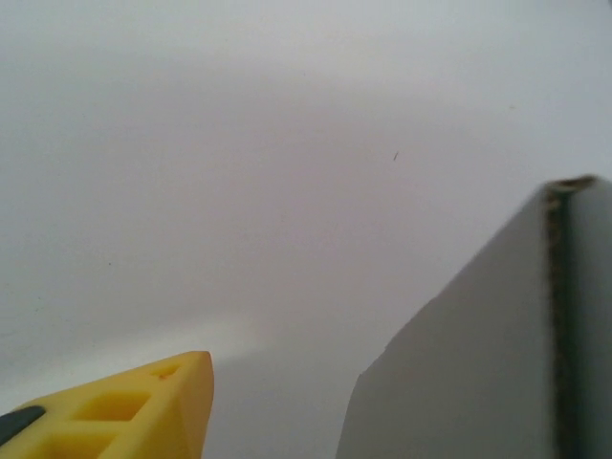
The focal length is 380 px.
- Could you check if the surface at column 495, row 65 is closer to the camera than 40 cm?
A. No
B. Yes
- B. Yes
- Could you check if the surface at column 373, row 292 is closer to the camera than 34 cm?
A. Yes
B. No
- A. Yes
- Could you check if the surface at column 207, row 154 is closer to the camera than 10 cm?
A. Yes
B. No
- B. No
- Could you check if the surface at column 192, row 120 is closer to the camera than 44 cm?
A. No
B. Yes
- B. Yes
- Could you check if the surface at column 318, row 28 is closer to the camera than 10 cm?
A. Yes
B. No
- B. No
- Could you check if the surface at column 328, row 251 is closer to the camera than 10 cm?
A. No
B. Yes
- A. No
